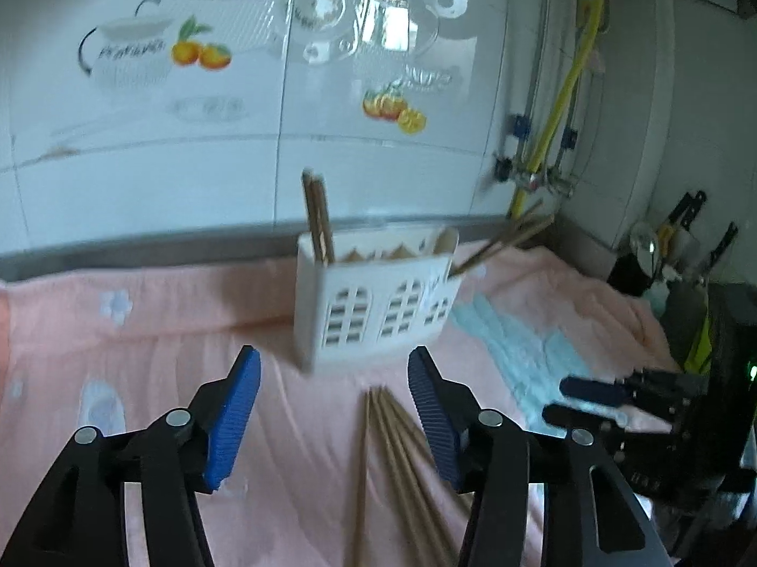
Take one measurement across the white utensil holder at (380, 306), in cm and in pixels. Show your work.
True span ~ 13.9 cm
Edge pixels: (372, 230), (381, 355)
Span in pixels = sqrt((381 - 372)**2 + (355 - 230)**2) = 125 px
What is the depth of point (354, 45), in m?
0.321
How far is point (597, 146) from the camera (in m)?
0.513
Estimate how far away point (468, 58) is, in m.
0.374
